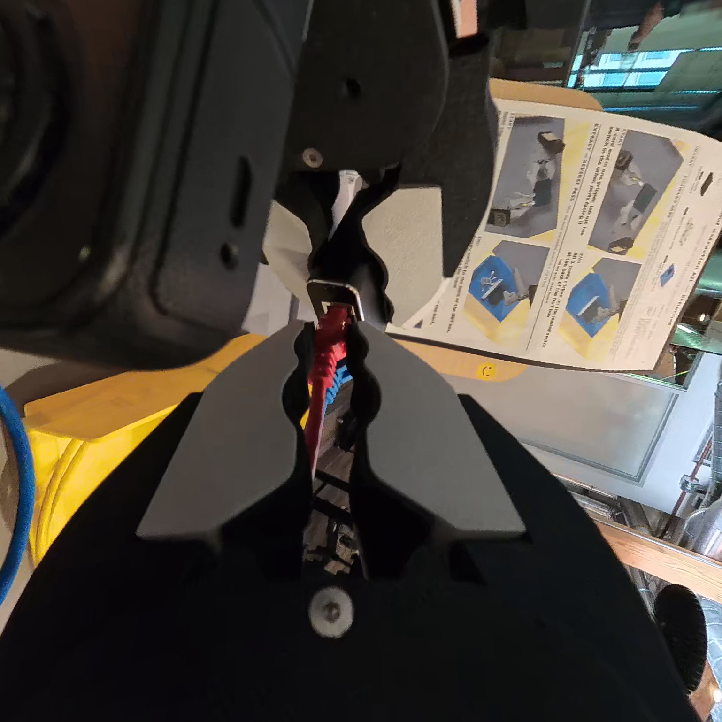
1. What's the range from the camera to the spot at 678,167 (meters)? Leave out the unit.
0.44
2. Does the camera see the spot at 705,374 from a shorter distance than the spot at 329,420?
Nope
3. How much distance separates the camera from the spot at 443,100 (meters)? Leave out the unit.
0.08
